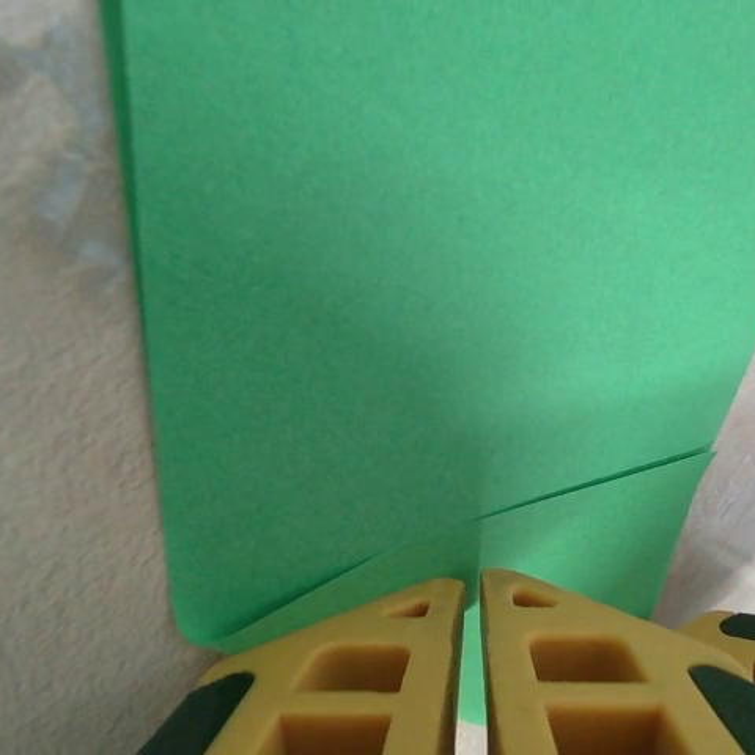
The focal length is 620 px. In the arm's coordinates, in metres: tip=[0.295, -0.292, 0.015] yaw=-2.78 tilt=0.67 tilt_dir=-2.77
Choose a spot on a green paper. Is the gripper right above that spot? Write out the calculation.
Green paper: pixel (463, 247)
Spot straight below the gripper: (463, 596)
Gap right in the image ≈ -0.002 m
Gap up in the image ≈ 0.054 m
Image right, in the arm's axes = (cos(yaw), sin(yaw)) = (cos(-2.78), sin(-2.78)) = (-0.935, -0.354)
Image up, in the arm's axes = (-sin(yaw), cos(yaw)) = (0.354, -0.935)
Move = gap right × image right + gap up × image up = -0.002 × (-0.935, -0.354) + 0.054 × (0.354, -0.935) = (0.021, -0.050) m
New position = tip + move = (0.295, -0.292) + (0.021, -0.050) = (0.316, -0.342) m
Length of the move = √(0.021² + (-0.050)²) = 0.054 m
Lined up (within 0.02 m)? 0.054 ≥ 0.02, so no
